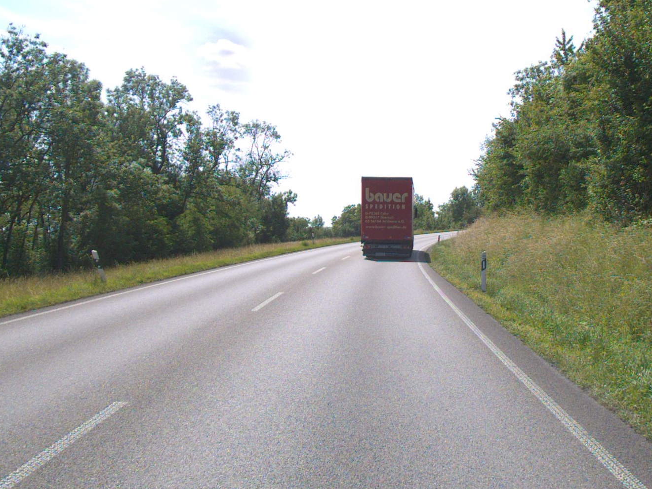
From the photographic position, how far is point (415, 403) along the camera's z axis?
711 centimetres

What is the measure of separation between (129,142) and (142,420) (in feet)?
234

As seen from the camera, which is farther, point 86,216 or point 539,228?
point 86,216

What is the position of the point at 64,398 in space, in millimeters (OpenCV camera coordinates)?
(-2373, 1337, 7461)

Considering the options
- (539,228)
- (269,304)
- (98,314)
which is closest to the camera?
(98,314)

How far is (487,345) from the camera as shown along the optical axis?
1066cm

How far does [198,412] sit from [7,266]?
50325mm

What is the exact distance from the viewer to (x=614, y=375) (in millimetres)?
8079

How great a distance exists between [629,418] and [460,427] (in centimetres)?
151

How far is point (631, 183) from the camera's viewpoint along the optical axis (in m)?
19.9

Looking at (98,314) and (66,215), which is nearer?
(98,314)

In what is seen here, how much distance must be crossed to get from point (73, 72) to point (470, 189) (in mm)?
33459

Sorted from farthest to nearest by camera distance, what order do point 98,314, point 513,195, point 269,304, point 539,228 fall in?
point 513,195
point 539,228
point 269,304
point 98,314

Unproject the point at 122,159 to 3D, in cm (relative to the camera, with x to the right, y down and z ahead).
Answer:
(-1679, -671, 6687)

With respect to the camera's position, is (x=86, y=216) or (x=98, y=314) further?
(x=86, y=216)

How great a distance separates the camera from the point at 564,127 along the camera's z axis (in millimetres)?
30669

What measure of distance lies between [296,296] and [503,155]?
2610 centimetres

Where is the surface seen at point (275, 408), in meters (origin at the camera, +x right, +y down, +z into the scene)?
(-0.43, 1.33, 6.89)

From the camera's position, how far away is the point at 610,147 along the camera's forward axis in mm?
22080

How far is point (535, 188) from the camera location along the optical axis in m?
35.0

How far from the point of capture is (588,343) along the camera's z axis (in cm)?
1052

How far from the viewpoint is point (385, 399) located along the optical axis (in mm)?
7255

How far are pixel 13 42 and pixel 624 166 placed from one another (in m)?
42.0
